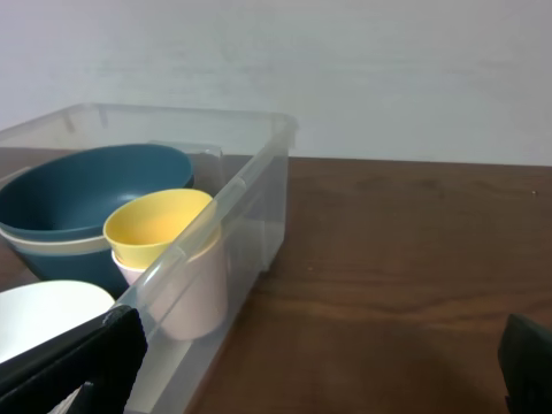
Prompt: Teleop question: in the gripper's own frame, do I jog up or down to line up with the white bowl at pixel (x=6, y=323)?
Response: down

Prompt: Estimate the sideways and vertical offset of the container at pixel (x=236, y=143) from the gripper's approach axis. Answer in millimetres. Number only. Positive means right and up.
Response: [-86, -32]

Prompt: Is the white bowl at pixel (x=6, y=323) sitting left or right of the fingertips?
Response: left

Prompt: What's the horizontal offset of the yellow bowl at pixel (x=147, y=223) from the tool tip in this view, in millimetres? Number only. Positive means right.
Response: -123

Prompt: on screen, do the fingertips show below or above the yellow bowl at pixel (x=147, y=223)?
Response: below

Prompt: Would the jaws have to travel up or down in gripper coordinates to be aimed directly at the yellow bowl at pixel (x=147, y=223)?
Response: down

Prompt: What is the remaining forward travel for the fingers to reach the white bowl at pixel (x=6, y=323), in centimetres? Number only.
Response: 11.8

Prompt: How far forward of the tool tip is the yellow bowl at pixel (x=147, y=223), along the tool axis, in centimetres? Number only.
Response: 16.7

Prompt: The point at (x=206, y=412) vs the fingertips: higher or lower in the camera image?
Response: lower

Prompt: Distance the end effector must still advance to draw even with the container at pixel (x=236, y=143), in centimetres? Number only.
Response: 31.2

